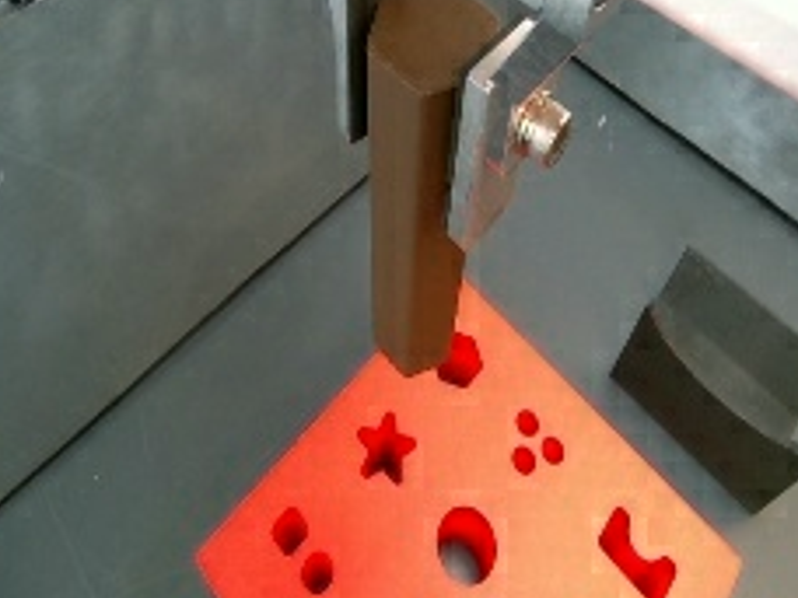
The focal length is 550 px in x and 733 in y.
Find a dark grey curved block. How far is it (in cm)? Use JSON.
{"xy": [729, 368], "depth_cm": 43.1}
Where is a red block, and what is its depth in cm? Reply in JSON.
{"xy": [477, 536], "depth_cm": 34.6}
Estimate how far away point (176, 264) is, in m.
0.420
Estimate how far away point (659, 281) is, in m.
0.476
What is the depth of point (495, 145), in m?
0.116
